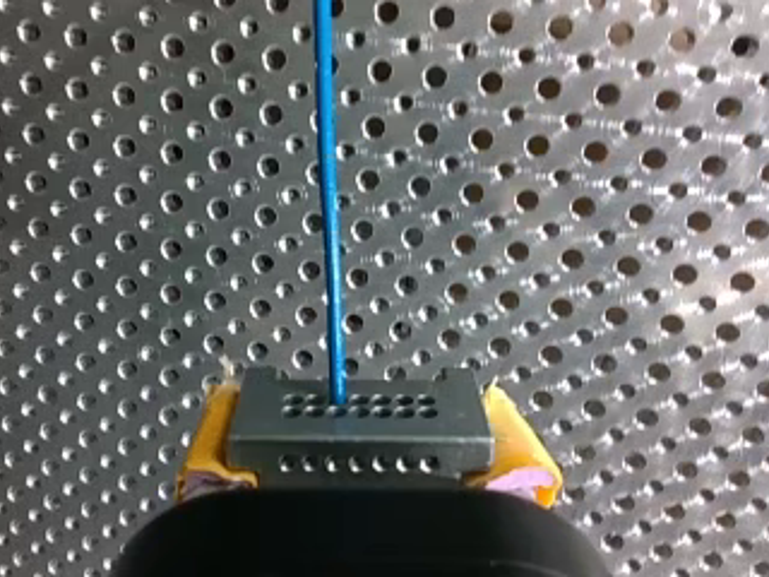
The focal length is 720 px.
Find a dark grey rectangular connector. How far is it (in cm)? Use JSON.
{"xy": [407, 436], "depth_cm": 11.2}
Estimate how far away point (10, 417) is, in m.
0.350
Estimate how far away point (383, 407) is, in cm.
11.9
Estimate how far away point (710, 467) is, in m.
0.290
